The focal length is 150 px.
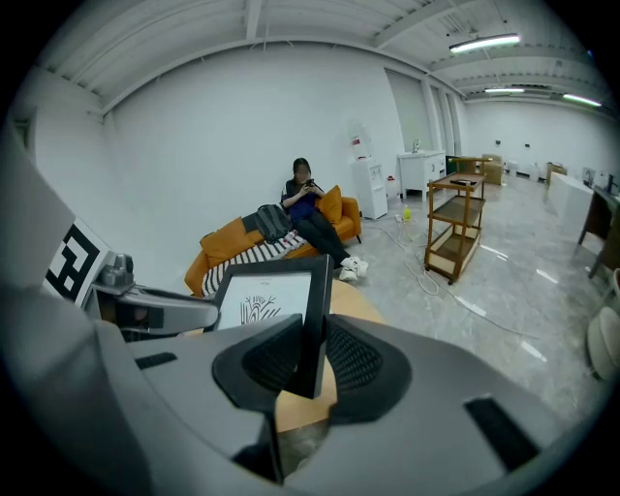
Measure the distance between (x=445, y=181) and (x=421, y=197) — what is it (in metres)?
1.947

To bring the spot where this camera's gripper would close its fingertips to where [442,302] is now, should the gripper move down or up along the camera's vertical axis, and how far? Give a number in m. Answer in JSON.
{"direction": "down", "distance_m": 0.330}

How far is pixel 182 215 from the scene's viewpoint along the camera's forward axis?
1.267 meters

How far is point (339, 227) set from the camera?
4.428 feet

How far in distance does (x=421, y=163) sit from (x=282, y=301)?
107.60 inches

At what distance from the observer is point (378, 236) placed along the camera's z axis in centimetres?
162.2

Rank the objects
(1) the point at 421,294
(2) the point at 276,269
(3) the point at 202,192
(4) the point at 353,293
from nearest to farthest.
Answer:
(2) the point at 276,269, (4) the point at 353,293, (1) the point at 421,294, (3) the point at 202,192

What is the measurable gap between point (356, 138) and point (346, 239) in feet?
4.405

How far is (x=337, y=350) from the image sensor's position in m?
0.089

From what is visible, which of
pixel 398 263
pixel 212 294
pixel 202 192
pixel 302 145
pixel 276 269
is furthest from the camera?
pixel 302 145

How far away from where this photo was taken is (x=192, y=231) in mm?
1358

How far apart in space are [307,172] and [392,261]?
1242 millimetres

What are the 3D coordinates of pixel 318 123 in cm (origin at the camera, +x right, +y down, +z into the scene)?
(5.0, -150.1, 149.9)

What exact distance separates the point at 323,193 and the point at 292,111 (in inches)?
41.87

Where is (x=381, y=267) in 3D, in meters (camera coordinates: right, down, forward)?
(0.586, 0.200, 1.204)

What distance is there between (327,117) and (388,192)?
142.0 cm

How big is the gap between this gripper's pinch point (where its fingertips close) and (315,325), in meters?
0.014

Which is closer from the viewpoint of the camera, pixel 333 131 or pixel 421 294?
pixel 421 294

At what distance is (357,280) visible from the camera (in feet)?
3.832

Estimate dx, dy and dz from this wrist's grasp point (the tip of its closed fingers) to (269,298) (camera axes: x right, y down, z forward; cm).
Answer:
(-3.6, -0.1, 2.6)

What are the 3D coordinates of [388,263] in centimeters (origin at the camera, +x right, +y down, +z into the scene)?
(67.1, 16.2, 122.4)

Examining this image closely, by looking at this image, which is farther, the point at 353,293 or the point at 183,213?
the point at 183,213

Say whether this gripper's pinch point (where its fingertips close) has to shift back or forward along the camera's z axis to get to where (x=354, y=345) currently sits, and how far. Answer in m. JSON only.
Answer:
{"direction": "back", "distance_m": 0.033}

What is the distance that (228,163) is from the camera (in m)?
1.309

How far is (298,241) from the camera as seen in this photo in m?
1.274

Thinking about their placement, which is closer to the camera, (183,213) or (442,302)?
(442,302)

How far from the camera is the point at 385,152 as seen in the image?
1.969 m
